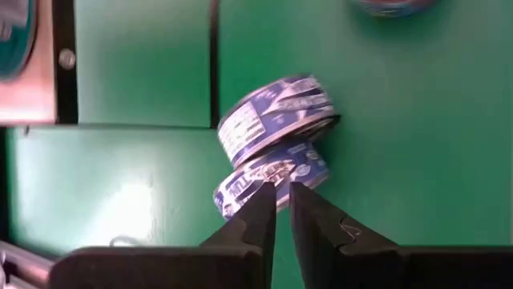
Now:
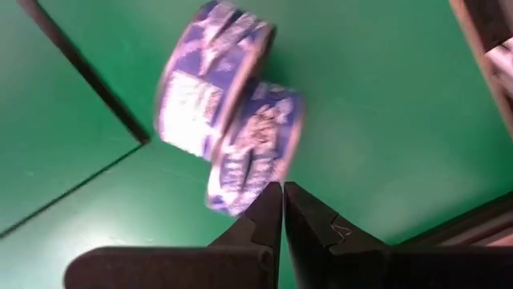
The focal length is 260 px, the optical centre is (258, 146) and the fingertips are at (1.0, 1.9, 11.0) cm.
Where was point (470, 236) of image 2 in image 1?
out of view
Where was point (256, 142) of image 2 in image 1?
[267, 178]
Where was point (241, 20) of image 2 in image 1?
[315, 97]
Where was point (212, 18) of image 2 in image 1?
[294, 85]
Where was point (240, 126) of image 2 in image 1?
[264, 162]
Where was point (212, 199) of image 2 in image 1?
[217, 193]
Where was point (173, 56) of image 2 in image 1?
[254, 92]
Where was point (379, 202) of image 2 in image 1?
out of view
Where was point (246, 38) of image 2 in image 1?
[306, 110]
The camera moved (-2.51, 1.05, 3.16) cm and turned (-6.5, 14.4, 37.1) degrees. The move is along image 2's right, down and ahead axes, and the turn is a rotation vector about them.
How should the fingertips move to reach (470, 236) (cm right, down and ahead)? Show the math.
Match in image 1: out of view, so can't triangulate
Estimated depth ≈ 19.8 cm
Right of the camera ≈ 16.3 cm
Down from the camera ≈ 6.9 cm
From the fingertips = (right, down, depth) - fingertips = (16.3, 6.9, 19.8) - (1.0, 1.9, 11.0) = (15.3, 5.0, 8.8) cm
Would closing now pinch that exact spot? no
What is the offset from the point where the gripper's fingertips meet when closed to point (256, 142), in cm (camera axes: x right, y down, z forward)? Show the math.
Match in image 1: (267, 178)
Lens distortion: small
With the camera's turn undone = (267, 178) rotated by (6.5, -14.4, -37.1) degrees = (214, 159)
Parallax in x = 214 - 256 = -42 px
Pixels from centre = 214 - 258 = -44 px
Depth = (focal length * move right - pixels from centre * move ahead) / parallax = (260 * (-2.51) - (-44) * 3.16) / (-42) = (-652.6 - (-139.04)) / (-42) = -513.56 / (-42) = 12.2 cm
Right of the camera = (x - centre x) * depth / focal length = (256 - 258) * 12.2 / 260 = -0.1 cm
Down from the camera = (y - centre y) * depth / focal length = (142 - 146) * 12.2 / 260 = -0.2 cm
From the fingertips = (right, down, depth) - fingertips = (-0.1, -0.2, 12.2) - (1.0, 1.9, 11.0) = (-1.1, -2.1, 1.2) cm
Would closing now pinch that exact spot? no
